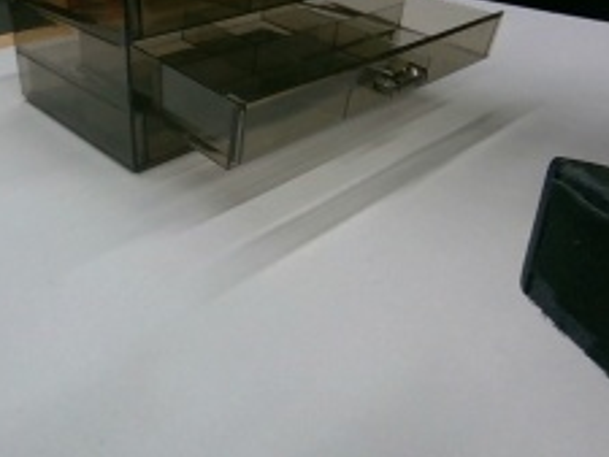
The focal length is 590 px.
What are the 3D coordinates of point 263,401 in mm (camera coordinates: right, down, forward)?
(-14, 56, 193)

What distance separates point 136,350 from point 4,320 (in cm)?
5.3

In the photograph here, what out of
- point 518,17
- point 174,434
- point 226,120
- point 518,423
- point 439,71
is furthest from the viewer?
point 518,17

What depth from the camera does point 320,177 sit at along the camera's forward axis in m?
0.32

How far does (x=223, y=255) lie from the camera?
0.833ft

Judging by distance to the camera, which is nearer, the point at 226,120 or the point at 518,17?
the point at 226,120

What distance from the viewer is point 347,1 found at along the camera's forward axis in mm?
373

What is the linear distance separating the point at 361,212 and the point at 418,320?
2.94 inches

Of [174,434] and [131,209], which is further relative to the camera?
[131,209]

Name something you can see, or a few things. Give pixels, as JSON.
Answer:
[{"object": "open drawer", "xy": [328, 63]}]

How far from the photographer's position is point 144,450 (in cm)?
17.3

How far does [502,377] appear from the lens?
0.22 meters

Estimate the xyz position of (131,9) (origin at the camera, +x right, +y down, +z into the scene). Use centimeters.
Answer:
(-7.9, -10.0, 25.5)

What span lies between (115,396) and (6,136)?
210mm

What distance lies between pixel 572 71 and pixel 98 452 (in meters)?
0.45

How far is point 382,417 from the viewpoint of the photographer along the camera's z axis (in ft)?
0.64

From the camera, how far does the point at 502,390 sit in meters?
0.21

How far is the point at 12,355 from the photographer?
7.63 inches
